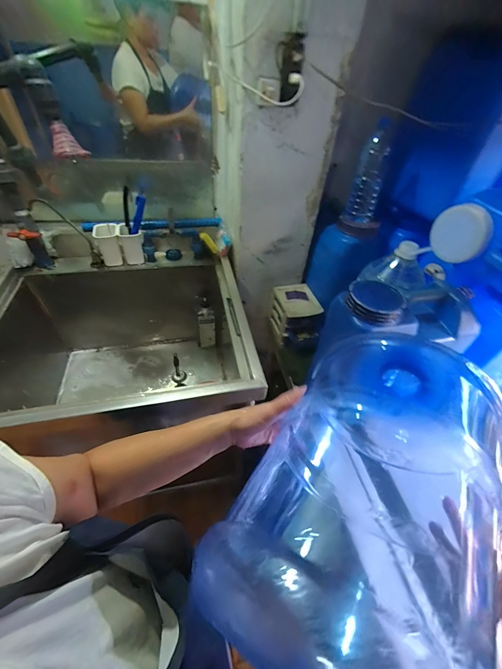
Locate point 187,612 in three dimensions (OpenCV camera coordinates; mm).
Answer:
(-55, 241, 244)

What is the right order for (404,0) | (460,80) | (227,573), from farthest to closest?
(460,80)
(404,0)
(227,573)

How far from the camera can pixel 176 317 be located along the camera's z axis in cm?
121.3

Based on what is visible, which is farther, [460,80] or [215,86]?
[460,80]

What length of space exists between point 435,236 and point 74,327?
120.0 centimetres

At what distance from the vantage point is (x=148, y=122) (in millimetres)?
1444

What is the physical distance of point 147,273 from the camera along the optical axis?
0.99m

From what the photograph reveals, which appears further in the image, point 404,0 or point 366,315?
point 404,0

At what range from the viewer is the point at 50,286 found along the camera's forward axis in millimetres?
918

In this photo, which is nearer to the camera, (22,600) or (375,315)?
(22,600)

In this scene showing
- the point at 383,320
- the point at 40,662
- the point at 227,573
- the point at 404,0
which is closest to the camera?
the point at 40,662

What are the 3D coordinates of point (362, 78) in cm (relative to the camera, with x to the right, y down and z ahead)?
(31.2, -71.3, 78.6)

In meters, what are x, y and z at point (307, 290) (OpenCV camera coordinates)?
(0.210, -0.162, 1.045)

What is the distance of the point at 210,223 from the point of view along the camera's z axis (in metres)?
1.05

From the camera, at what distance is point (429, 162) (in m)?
0.78

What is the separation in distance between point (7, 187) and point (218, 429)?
0.90 m

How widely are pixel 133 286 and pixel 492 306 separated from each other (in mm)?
1075

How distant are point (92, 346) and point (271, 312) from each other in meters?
0.75

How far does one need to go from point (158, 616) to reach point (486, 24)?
52.82 inches

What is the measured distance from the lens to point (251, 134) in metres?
0.68

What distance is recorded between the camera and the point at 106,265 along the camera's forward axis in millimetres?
947

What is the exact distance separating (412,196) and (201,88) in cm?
122.7

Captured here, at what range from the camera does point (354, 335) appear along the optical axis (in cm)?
58.2
